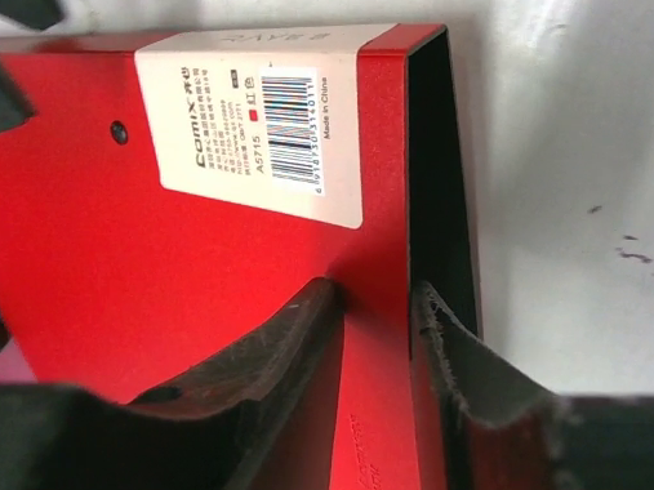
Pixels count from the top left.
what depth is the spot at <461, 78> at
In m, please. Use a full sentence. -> From the lens, the spot at <461, 78> is about 0.143 meters away.
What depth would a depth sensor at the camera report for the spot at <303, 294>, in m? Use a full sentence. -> Relative to the camera, the spot at <303, 294> sits at a depth of 0.131 meters.
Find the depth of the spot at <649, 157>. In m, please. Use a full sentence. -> The spot at <649, 157> lies at roughly 0.125 meters from the camera.
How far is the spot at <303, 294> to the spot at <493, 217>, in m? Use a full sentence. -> In the real scene, the spot at <303, 294> and the spot at <493, 217> are separated by 0.064 meters, point to point.
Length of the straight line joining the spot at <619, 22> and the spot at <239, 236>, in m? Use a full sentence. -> The direct distance between the spot at <619, 22> and the spot at <239, 236> works out to 0.114 meters.
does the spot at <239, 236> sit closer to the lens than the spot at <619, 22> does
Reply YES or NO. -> NO
